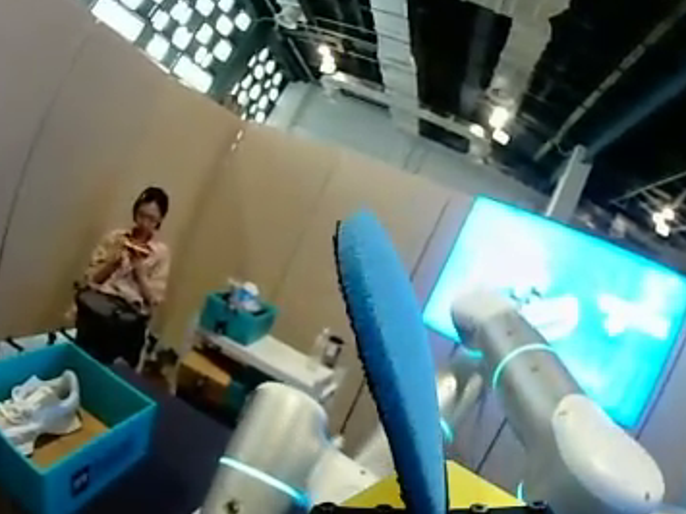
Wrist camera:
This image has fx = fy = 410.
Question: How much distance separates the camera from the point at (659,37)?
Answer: Around 2.97 m.

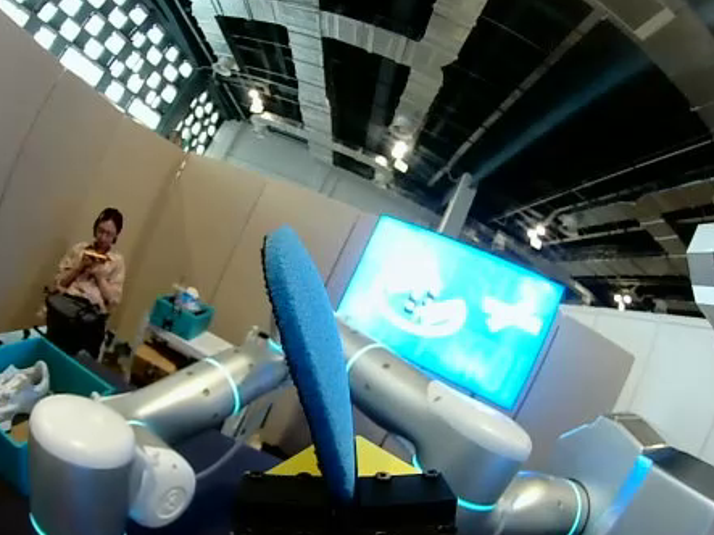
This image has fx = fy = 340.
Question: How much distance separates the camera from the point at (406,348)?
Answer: Around 1.65 m.

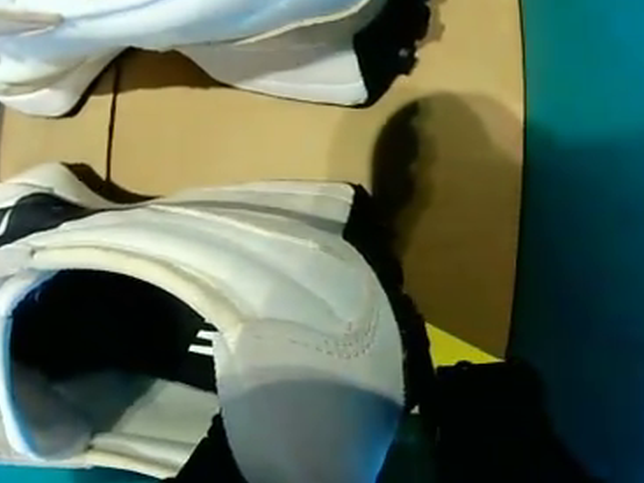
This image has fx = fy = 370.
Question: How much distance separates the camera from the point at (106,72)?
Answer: Around 0.17 m.

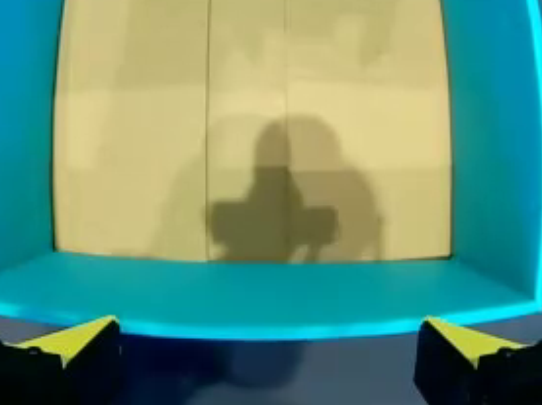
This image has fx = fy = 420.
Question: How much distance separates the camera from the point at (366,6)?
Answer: Around 0.33 m.

